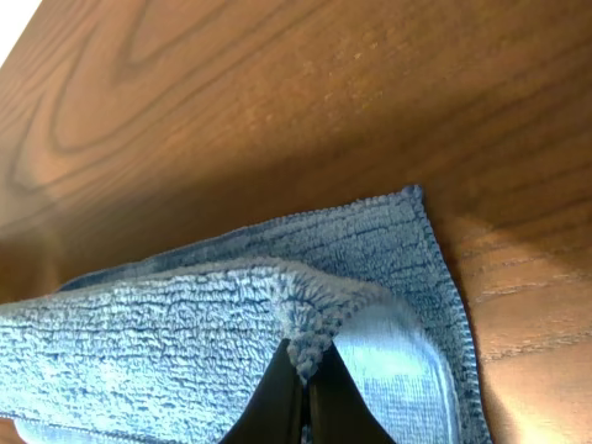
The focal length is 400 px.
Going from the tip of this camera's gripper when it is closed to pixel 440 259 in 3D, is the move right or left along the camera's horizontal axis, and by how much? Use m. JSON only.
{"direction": "right", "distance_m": 0.047}

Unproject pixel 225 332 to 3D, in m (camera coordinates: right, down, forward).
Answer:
(-0.025, 0.038, 0.140)

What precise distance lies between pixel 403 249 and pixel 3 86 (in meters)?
0.391

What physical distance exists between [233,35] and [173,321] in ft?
0.425

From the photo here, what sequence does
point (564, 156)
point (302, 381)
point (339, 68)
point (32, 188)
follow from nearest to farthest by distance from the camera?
point (302, 381) → point (564, 156) → point (339, 68) → point (32, 188)

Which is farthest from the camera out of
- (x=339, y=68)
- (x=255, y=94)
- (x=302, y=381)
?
(x=255, y=94)

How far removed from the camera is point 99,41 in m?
0.255

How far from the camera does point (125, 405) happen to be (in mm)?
174

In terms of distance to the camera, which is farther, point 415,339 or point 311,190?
point 311,190

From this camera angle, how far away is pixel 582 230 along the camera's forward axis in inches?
4.30

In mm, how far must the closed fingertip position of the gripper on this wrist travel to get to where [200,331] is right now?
62

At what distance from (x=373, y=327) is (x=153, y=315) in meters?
0.085

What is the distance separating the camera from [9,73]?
344 millimetres

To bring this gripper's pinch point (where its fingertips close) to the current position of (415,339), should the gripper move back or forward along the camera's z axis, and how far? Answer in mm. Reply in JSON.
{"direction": "forward", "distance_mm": 34}

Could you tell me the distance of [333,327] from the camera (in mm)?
85

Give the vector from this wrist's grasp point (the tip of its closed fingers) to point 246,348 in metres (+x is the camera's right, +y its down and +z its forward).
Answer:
(-0.018, 0.008, 0.041)

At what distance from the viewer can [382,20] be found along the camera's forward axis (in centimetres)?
14.1

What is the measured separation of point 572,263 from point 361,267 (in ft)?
0.215

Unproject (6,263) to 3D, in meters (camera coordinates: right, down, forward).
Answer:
(-0.266, 0.038, 0.368)

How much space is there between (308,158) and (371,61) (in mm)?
44

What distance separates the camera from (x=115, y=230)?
0.832 feet

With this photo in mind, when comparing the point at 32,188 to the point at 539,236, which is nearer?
the point at 539,236

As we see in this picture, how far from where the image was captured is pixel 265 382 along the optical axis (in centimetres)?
7.3

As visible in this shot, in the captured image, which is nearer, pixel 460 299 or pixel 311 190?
pixel 460 299

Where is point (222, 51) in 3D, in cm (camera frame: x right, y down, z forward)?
(-3.5, -8.1, 18.9)

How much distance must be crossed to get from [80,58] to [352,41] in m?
0.211

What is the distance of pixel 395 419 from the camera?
0.137m
